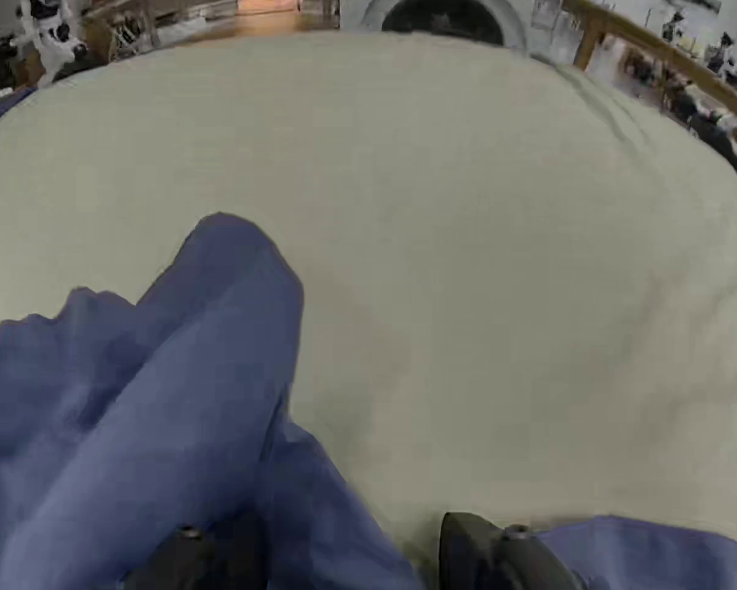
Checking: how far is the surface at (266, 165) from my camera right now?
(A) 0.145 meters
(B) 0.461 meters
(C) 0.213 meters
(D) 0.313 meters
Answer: C
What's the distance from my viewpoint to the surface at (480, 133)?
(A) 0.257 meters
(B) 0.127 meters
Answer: A
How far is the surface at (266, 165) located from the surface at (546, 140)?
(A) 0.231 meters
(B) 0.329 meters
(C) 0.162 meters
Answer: A
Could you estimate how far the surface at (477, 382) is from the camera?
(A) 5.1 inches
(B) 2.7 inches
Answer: A
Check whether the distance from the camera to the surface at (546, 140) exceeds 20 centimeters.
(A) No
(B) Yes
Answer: B
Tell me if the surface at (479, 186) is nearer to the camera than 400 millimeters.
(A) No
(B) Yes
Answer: B
